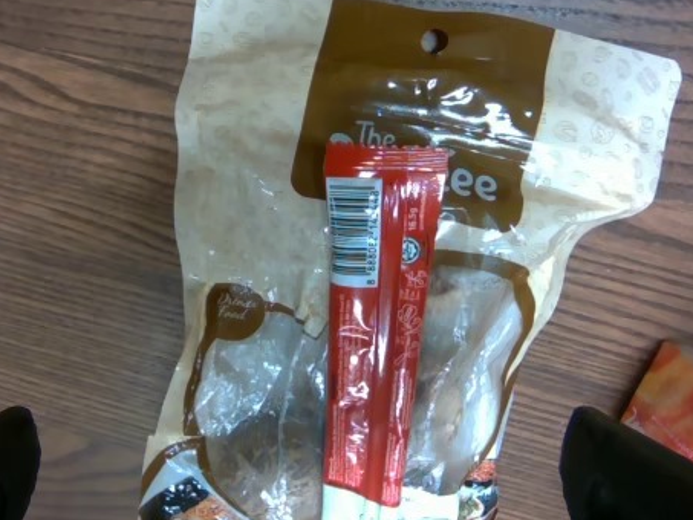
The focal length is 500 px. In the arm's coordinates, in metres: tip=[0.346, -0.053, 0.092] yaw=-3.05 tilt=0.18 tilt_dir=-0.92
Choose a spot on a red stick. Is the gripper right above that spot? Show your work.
Red stick: at (369, 335)
Spot straight below the gripper: (309, 298)
Error right in the picture ≈ 0.019 m
Error up in the picture ≈ -0.008 m
Picture right, in the arm's axes = (cos(yaw), sin(yaw)) = (cos(-3.05), sin(-3.05)) = (-0.996, -0.091)
Picture up, in the arm's axes = (-sin(yaw), cos(yaw)) = (0.091, -0.996)
Move = error right × picture right + error up × picture up = 0.019 × (-0.996, -0.091) + (-0.008) × (0.091, -0.996) = (-0.020, 0.006) m
New position = tip + move = (0.346, -0.053) + (-0.020, 0.006) = (0.326, -0.047) m
Length of the move = √((-0.020)² + 0.006²) = 0.021 m
Lined up (within 0.02 m)? 0.021 ≥ 0.02, so no
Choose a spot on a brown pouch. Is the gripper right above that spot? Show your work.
Brown pouch: at (257, 136)
Spot straight below the gripper: (309, 298)
Error right in the picture ≈ -0.017 m
Error up in the picture ≈ 0.051 m
Picture right, in the arm's axes = (cos(yaw), sin(yaw)) = (cos(-3.05), sin(-3.05)) = (-0.996, -0.091)
Picture up, in the arm's axes = (-sin(yaw), cos(yaw)) = (0.091, -0.996)
Move = error right × picture right + error up × picture up = -0.017 × (-0.996, -0.091) + 0.051 × (0.091, -0.996) = (0.022, -0.049) m
New position = tip + move = (0.346, -0.053) + (0.022, -0.049) = (0.368, -0.102) m
Length of the move = √(0.022² + (-0.049)²) = 0.054 m
Lined up (within 0.02 m)? 0.054 ≥ 0.02, so no
